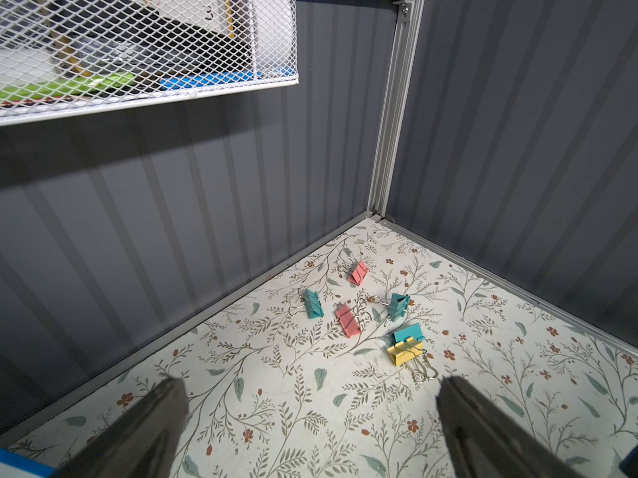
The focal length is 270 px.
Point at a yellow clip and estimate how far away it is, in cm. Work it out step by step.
Position in the image: (406, 349)
Edges: (391, 357), (421, 342)
Size in pixels = √((421 − 391)² + (357 − 342)²) = 34 px
Physical size ≈ 5.3 cm
Distance from the camera = focal length × physical size ÷ size in pixels = 270 × 5.3 ÷ 34 = 42.1 cm
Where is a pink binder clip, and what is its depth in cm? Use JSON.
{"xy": [345, 314], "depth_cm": 47.2}
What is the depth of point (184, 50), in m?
0.219
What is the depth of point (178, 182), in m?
0.382
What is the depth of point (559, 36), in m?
0.416
